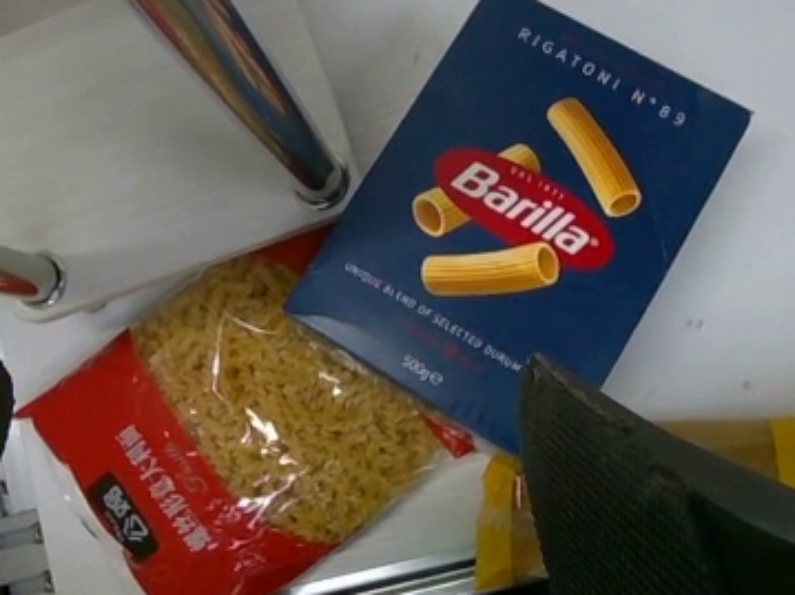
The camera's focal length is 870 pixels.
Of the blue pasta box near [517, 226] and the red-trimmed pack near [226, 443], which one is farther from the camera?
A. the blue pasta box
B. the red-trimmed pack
B.
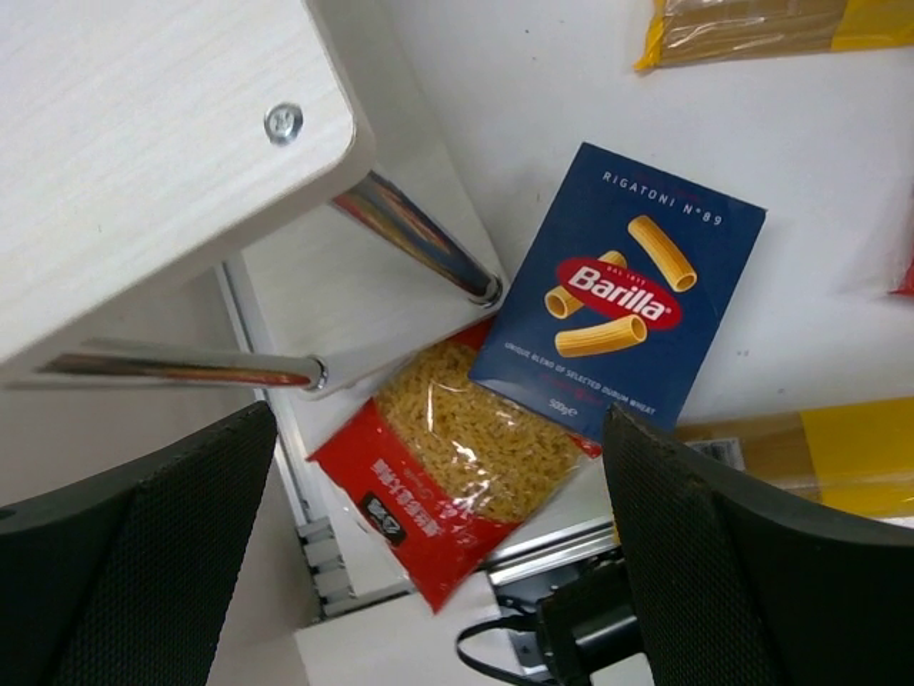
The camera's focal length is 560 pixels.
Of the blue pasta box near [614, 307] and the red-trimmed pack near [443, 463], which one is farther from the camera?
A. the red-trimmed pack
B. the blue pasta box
A.
